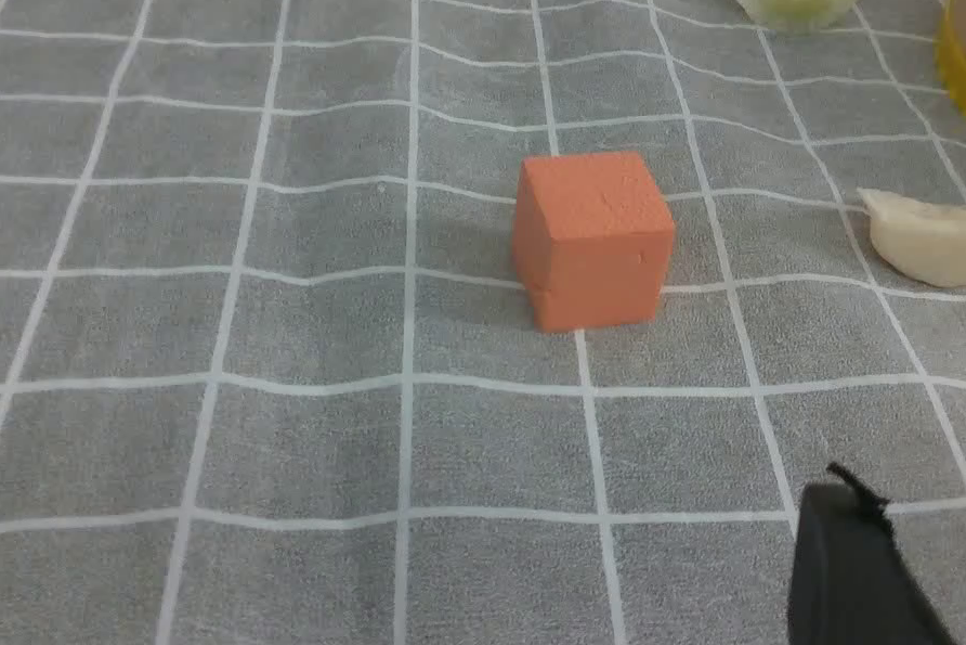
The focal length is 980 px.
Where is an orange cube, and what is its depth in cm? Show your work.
Position in the image: (595, 223)
Opposite edges: (588, 154), (598, 326)
Size in the image = √((598 - 588)² + (326 - 154)²) = 172 px
Actual size ≈ 4.9 cm
Distance from the camera = focal length × actual size / size in the image = 980 × 4.9 / 172 = 27.9 cm
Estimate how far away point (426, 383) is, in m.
0.257
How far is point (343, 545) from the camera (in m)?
0.221
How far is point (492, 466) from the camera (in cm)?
24.1
